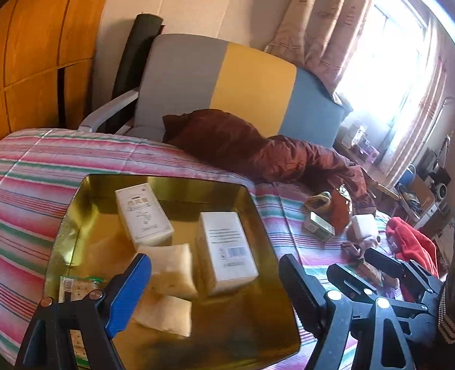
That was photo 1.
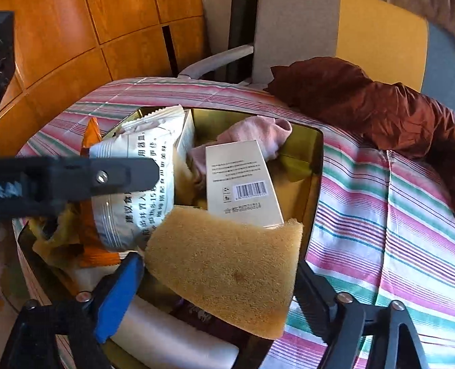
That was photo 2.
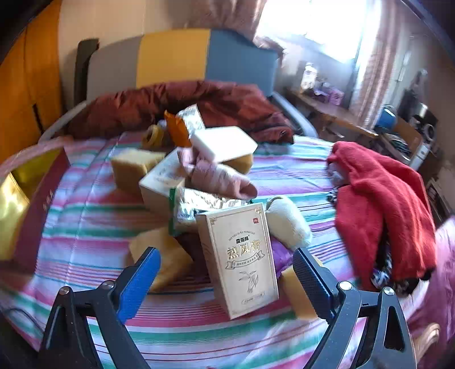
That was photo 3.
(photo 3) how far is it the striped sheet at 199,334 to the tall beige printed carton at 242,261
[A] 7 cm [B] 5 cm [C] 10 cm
C
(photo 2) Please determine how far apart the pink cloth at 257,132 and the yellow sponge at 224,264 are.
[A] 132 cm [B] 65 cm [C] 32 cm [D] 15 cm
D
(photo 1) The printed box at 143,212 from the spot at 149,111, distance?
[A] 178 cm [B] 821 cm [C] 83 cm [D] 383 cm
C
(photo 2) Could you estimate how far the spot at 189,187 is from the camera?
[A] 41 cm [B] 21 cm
B
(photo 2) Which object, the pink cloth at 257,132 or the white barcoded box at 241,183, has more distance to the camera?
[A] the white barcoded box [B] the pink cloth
B
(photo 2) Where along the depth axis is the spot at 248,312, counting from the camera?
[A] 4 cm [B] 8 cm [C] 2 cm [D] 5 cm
B
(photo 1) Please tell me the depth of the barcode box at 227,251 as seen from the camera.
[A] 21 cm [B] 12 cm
A
